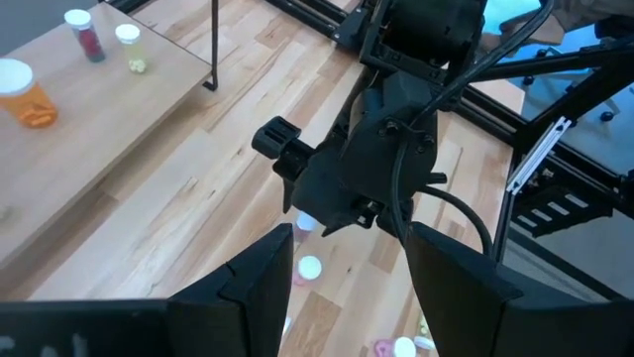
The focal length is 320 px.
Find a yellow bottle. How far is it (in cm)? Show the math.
Pixel: (126, 31)
Edges: (124, 24), (144, 72)
Apparent size = √((144 − 124)² + (72 − 24)²) = 52 px
True size ≈ 6.3 cm
Distance from the camera = focal length × true size ÷ apparent size = 320 × 6.3 ÷ 52 = 38.8 cm
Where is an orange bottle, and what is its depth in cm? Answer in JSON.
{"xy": [25, 100], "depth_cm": 33.5}
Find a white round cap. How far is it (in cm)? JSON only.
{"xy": [16, 72], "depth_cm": 32.6}
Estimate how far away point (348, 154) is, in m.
0.212
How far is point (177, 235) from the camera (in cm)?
40.4
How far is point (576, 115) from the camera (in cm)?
53.0
